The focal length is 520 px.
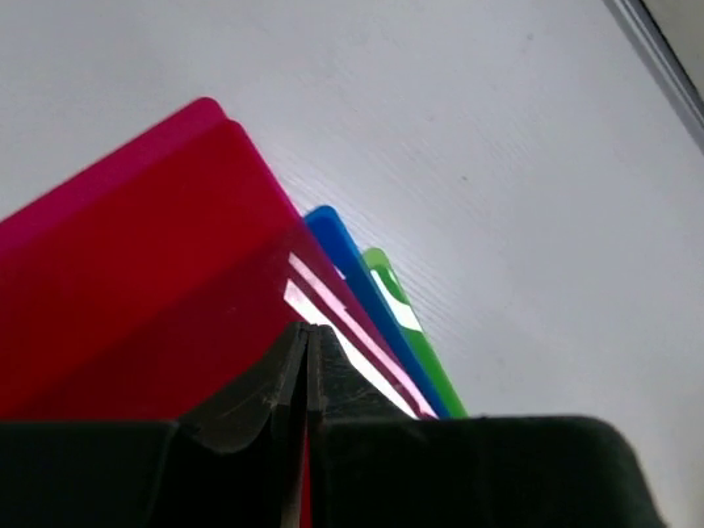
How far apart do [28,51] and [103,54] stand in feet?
0.085

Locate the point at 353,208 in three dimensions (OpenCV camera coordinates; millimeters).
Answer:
(1, -28, 258)

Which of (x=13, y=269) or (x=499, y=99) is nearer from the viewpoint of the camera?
(x=13, y=269)

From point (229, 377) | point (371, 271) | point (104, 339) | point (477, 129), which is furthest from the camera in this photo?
point (477, 129)

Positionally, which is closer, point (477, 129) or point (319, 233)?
point (319, 233)

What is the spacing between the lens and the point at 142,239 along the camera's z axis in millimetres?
211

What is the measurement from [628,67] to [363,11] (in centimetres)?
20.8

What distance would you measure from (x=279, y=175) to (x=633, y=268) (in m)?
0.275

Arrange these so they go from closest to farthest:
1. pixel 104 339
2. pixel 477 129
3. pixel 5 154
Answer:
pixel 5 154, pixel 104 339, pixel 477 129

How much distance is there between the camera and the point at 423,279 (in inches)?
11.13

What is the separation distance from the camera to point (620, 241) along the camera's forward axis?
36.4 cm

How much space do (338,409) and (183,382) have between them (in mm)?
159

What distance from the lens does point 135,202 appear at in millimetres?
208

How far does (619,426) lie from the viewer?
1.248ft

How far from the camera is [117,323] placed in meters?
0.208

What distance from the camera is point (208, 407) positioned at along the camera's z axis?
8.3cm

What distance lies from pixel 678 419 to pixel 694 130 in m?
0.227

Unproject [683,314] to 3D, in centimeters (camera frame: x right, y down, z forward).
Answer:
(25.9, 4.0, 40.9)

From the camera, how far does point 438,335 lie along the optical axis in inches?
11.43

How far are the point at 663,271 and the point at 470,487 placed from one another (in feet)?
1.396

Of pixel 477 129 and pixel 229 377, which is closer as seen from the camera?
pixel 229 377

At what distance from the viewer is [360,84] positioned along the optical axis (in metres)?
0.255

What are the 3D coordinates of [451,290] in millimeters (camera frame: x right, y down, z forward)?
(56, 15, 293)
